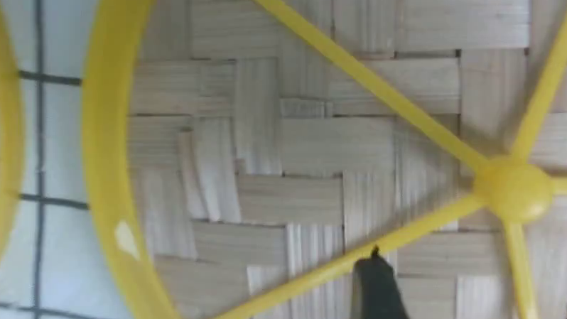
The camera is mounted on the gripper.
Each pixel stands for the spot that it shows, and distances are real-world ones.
Point (330, 142) and point (8, 257) sit about 12.4 centimetres from each other.
Straight-line distance, point (377, 191) to point (226, 81): 5.0 centimetres.
The depth of point (478, 57) is 16.3 centimetres.
From the viewpoint, point (8, 257) is farther than point (526, 239) by approximately 4.3 centimetres.
The camera's distance to point (9, 62) comes out to 19.5 centimetres.
